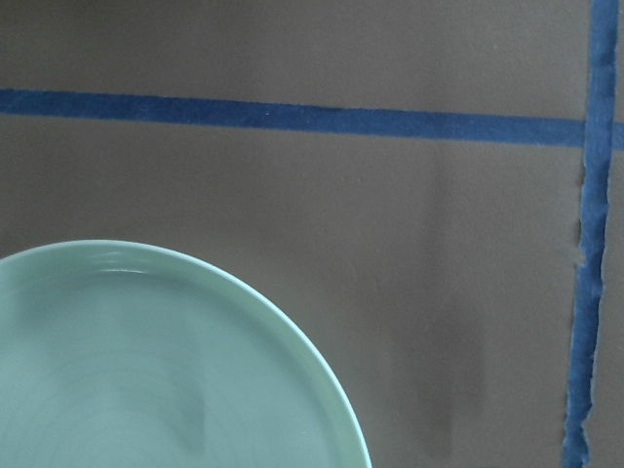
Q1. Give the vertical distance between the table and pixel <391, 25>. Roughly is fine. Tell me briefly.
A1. Measured up from the table, pixel <391, 25> is at 0mm.

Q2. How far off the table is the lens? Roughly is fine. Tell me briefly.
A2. The camera is 166mm above the table.

